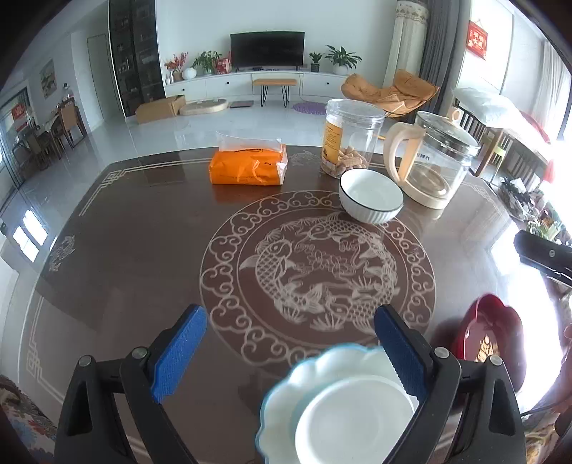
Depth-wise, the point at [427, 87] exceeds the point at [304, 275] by 102.9 centimetres.
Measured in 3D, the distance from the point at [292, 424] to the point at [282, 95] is 278.6 centimetres.
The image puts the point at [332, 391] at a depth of 14.8 centimetres.
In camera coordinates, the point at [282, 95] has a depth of 215.8 centimetres.
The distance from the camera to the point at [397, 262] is 31.9 centimetres.
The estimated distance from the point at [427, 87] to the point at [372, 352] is 227.0 centimetres.
